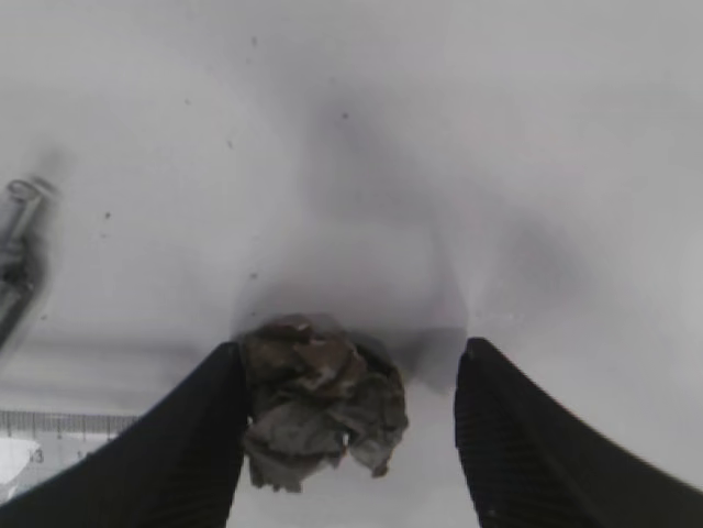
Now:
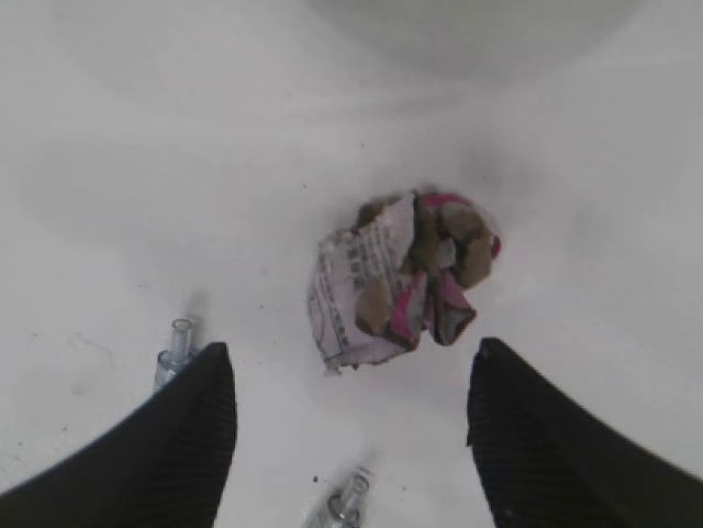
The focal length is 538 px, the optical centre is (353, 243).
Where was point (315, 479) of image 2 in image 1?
out of view
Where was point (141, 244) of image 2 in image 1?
out of view
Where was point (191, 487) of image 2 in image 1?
on the gripper
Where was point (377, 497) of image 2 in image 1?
[58, 231]
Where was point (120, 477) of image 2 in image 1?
on the gripper
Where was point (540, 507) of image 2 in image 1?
on the gripper
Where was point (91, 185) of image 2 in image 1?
out of view
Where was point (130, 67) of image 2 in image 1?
out of view
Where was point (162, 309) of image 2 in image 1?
out of view
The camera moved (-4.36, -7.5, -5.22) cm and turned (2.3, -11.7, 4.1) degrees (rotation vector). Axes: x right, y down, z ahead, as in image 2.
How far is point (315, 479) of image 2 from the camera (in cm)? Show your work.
Match in image 1: out of view, so can't triangulate
Depth ≈ 17.3 cm
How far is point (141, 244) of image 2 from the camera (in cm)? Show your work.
Match in image 1: out of view, so can't triangulate
Depth ≈ 15.6 cm
